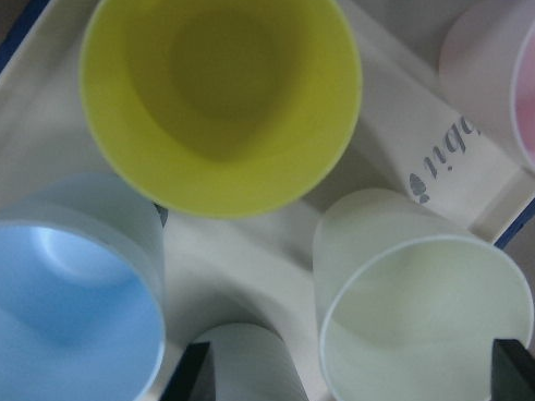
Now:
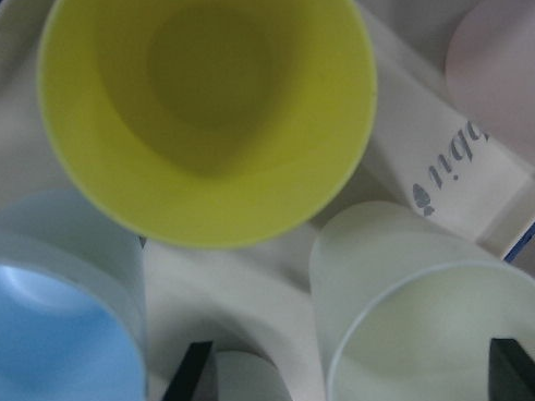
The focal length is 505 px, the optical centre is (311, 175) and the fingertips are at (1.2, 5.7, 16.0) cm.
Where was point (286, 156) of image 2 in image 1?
[287, 143]
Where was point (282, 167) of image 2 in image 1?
[284, 152]
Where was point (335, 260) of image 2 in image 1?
[331, 239]
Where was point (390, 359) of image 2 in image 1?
[381, 329]
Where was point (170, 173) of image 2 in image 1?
[187, 157]
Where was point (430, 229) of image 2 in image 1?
[419, 211]
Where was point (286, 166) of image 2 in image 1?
[287, 151]
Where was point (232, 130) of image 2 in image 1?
[243, 120]
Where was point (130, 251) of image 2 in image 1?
[152, 223]
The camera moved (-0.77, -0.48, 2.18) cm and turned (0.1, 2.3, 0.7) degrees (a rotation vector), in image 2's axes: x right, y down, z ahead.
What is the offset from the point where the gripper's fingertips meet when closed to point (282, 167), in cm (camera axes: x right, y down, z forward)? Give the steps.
Same point in image 1: (284, 152)
Lens distortion: small
Without the rotation = (284, 152) rotated by (-0.1, -2.3, -0.7) degrees = (263, 153)
Parallax in x = 263 - 282 = -19 px
Pixels from centre = 263 - 311 = -48 px
Depth = (focal length * move right - pixels from centre * move ahead) / parallax = (505 * (-0.77) - (-48) * 2.18) / (-19) = (-388.85 - (-104.64)) / (-19) = -284.21 / (-19) = 15.0 cm
Right of the camera = (x - centre x) * depth / focal length = (282 - 311) * 15.0 / 505 = -0.9 cm
Down from the camera = (y - centre y) * depth / focal length = (167 - 175) * 15.0 / 505 = -0.2 cm
From the fingertips = (right, down, depth) - fingertips = (-0.9, -0.2, 15.0) - (1.2, 5.7, 16.0) = (-2.1, -5.9, -1.0) cm
Is that point where the fingertips would close? no
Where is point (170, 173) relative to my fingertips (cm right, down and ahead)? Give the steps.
Same point in image 1: (187, 157)
Lens distortion: small
Without the rotation = (187, 157) rotated by (-0.1, -2.3, -0.7) degrees = (165, 159)
Parallax in y = 159 - 173 = -14 px
Pixels from centre = 159 - 175 = -16 px
Depth = (focal length * move down - pixels from centre * move ahead) / parallax = (505 * (-0.48) - (-16) * 2.18) / (-14) = (-242.4 - (-34.88)) / (-14) = -207.52 / (-14) = 14.8 cm
Right of the camera = (x - centre x) * depth / focal length = (170 - 311) * 14.8 / 505 = -4.1 cm
Down from the camera = (y - centre y) * depth / focal length = (173 - 175) * 14.8 / 505 = -0.1 cm
From the fingertips = (right, down, depth) - fingertips = (-4.1, -0.1, 14.8) - (1.2, 5.7, 16.0) = (-5.3, -5.8, -1.2) cm
Is that point where the fingertips would close? no
